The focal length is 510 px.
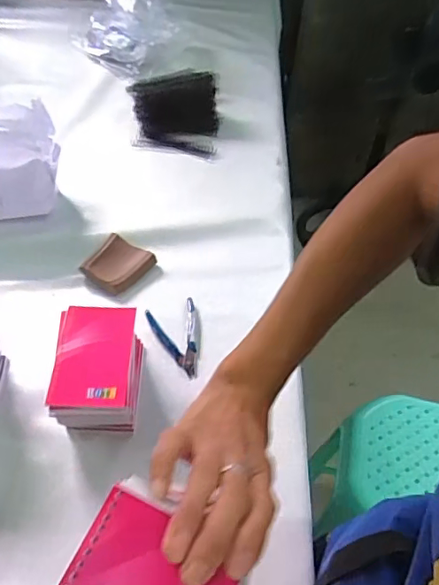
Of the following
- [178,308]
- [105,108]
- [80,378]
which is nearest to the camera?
[80,378]

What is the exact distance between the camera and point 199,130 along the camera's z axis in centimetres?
107.9

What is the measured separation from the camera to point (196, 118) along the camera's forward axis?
1064 millimetres

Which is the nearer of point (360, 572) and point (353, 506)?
point (360, 572)

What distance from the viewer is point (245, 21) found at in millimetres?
1466

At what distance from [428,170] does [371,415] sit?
0.611m

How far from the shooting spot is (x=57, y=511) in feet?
1.746

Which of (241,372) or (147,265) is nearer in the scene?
(241,372)

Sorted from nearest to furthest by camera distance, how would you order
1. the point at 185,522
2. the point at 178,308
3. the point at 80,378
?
1. the point at 185,522
2. the point at 80,378
3. the point at 178,308

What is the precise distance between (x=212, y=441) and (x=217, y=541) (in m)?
0.075

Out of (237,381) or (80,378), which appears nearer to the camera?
(237,381)

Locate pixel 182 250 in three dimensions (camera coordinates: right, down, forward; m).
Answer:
(-0.060, -0.063, 0.803)

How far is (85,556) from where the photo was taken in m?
0.249

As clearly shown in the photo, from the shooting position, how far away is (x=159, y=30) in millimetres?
1182

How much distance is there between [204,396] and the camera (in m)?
0.364

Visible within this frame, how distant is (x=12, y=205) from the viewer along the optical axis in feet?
2.758

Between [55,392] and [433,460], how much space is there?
650 mm

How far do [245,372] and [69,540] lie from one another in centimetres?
30.3

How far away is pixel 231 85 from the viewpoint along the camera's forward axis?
122.6 centimetres

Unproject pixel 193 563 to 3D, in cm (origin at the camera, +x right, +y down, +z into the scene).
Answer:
(-1.3, 13.4, 24.3)

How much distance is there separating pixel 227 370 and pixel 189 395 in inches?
11.13

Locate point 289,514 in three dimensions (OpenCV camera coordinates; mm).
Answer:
(76, 243, 547)

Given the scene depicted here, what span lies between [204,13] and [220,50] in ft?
0.875
